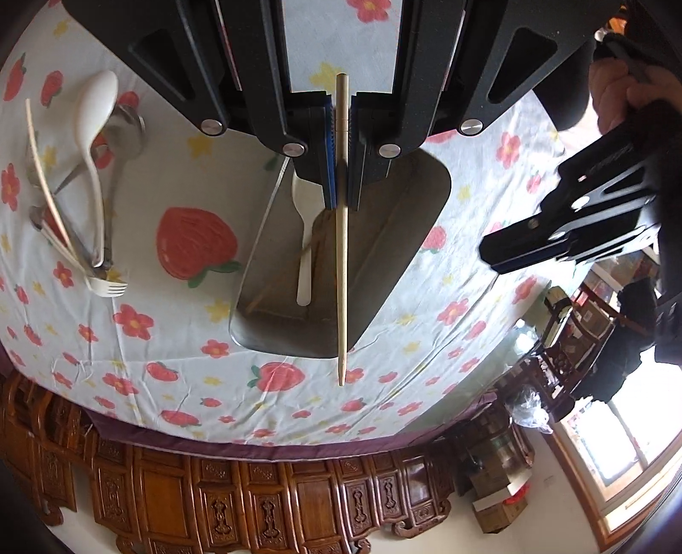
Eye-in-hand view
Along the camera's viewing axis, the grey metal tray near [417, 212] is 212 millimetres out.
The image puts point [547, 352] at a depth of 938 millimetres.
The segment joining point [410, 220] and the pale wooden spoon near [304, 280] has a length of 112 millimetres.
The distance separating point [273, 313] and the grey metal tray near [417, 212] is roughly 174 millimetres.
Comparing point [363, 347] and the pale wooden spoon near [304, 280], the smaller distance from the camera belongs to the pale wooden spoon near [304, 280].
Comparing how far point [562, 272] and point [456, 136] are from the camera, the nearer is point [456, 136].
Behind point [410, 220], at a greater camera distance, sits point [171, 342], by 41 millimetres.
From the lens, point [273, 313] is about 267 millimetres away.
